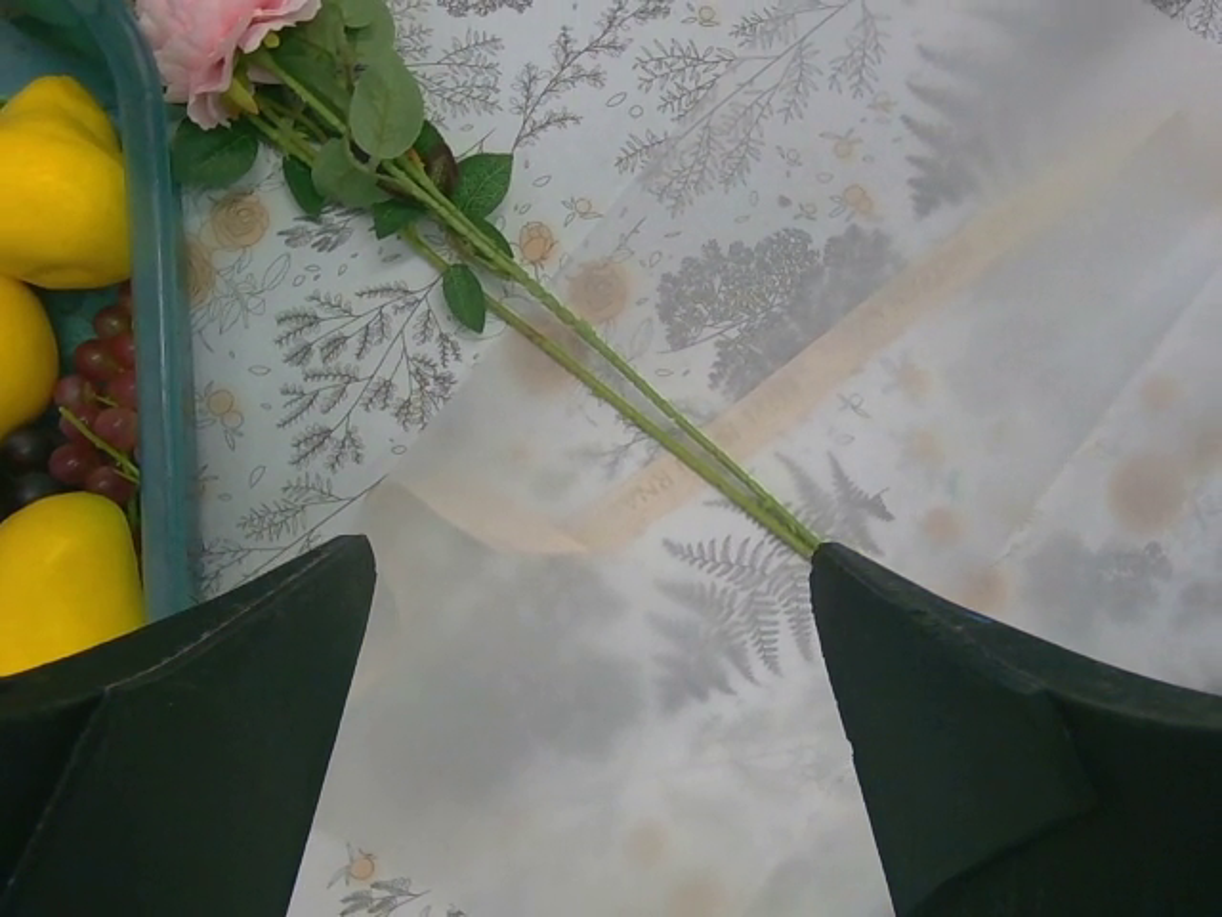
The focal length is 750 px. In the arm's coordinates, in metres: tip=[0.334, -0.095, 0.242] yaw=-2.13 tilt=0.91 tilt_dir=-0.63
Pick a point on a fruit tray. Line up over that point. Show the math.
Fruit tray: at (86, 39)
Spot straight below the gripper: (552, 515)
Error right in the picture ≈ -0.190 m
Error up in the picture ≈ 0.192 m
Picture right, in the arm's axes = (cos(yaw), sin(yaw)) = (cos(-2.13), sin(-2.13)) = (-0.531, -0.848)
Picture up, in the arm's axes = (-sin(yaw), cos(yaw)) = (0.848, -0.531)
Move = error right × picture right + error up × picture up = -0.190 × (-0.531, -0.848) + 0.192 × (0.848, -0.531) = (0.264, 0.059) m
Goal = tip + move = (0.334, -0.095) + (0.264, 0.059) = (0.598, -0.036) m
Distance to move = √(0.264² + 0.059²) = 0.271 m
Already lined up (within 0.02 m)? 0.271 ≥ 0.02, so no
